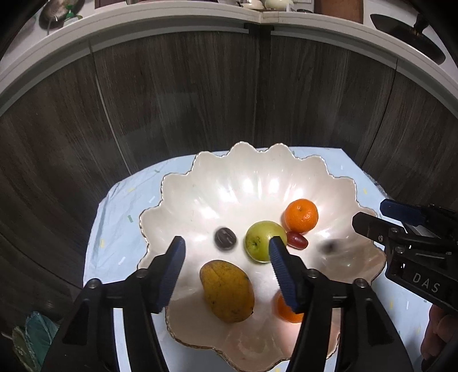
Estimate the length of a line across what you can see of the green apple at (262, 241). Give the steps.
Actual span ≈ 4.7 cm
Edge pixels: (249, 255), (279, 224)
Apparent span = √((279 - 249)² + (255 - 224)²) = 43 px
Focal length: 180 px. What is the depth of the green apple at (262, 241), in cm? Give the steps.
Distance from the camera = focal length · actual span / apparent span = 180 · 4.7 / 43 = 19.7 cm
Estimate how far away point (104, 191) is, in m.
0.33
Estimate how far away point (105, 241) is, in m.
0.21
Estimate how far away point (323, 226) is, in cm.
22.5
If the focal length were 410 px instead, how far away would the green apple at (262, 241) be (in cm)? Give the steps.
Distance from the camera = focal length · actual span / apparent span = 410 · 4.7 / 43 = 44.8 cm
